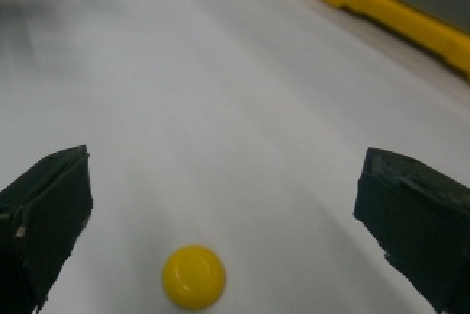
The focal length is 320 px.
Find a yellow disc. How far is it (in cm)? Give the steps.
Pixel: (195, 272)
Edges: (163, 277), (225, 277)
Span in pixels = 225 - 163 = 62 px
True span ~ 2.9 cm
Distance from the camera = focal length * true span / span in pixels = 320 * 2.9 / 62 = 15.0 cm
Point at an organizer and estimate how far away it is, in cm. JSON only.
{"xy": [435, 5], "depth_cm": 24.9}
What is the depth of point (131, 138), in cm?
20.4
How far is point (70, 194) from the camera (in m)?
0.083
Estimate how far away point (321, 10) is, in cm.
31.6
